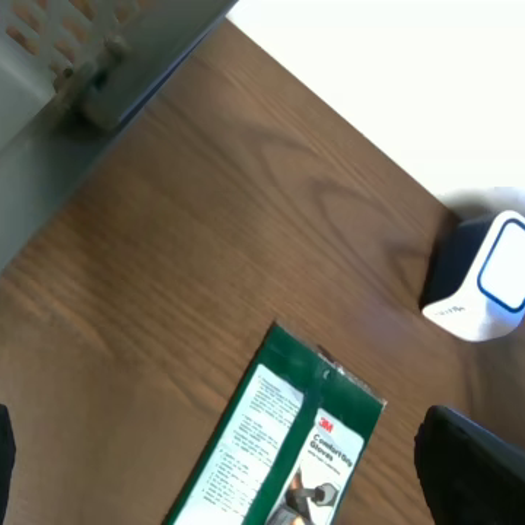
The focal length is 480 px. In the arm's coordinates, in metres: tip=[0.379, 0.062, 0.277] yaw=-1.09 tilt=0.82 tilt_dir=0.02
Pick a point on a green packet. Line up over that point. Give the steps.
Green packet: at (288, 444)
Spot straight below the gripper: (43, 398)
Gap right in the picture ≈ 0.201 m
Gap up in the picture ≈ -0.036 m
Picture right, in the arm's axes = (cos(yaw), sin(yaw)) = (cos(-1.09), sin(-1.09)) = (0.462, -0.887)
Picture up, in the arm's axes = (-sin(yaw), cos(yaw)) = (0.887, 0.462)
Move = gap right * picture right + gap up * picture up = 0.201 * (0.462, -0.887) + (-0.036) * (0.887, 0.462) = (0.061, -0.195) m
Goal = tip + move = (0.379, 0.062) + (0.061, -0.195) = (0.440, -0.133) m
Length of the move = sqrt(0.061^2 + (-0.195)^2) = 0.204 m
Lined up to begin with (within 0.02 m)? 0.204 >= 0.02, so no
